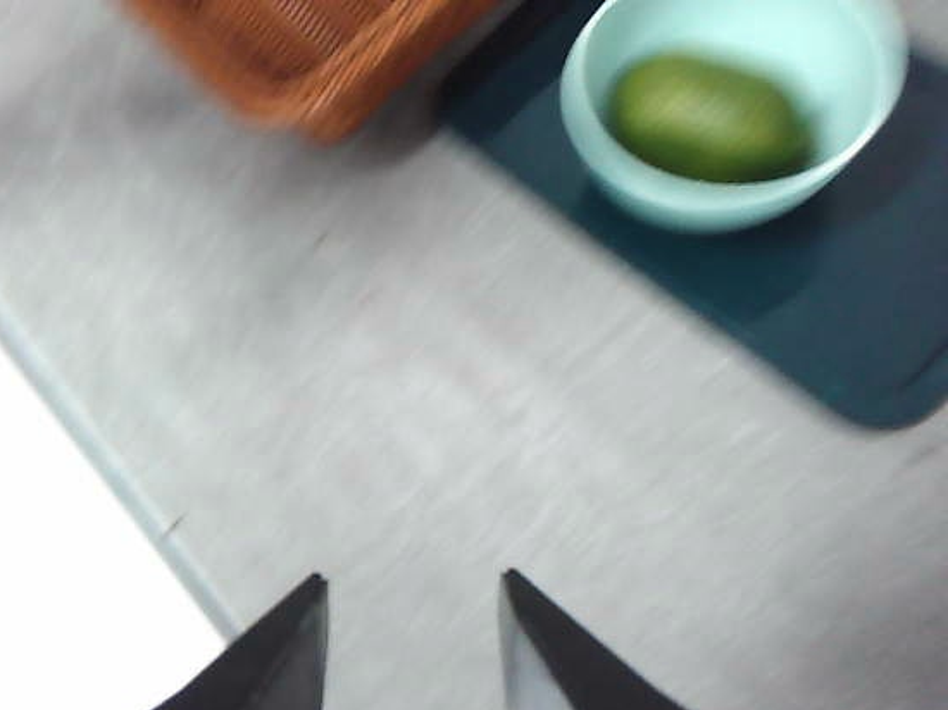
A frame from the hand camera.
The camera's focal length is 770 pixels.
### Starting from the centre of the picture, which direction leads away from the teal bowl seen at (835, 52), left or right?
left

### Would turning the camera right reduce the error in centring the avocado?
yes

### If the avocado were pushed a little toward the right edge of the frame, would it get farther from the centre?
yes

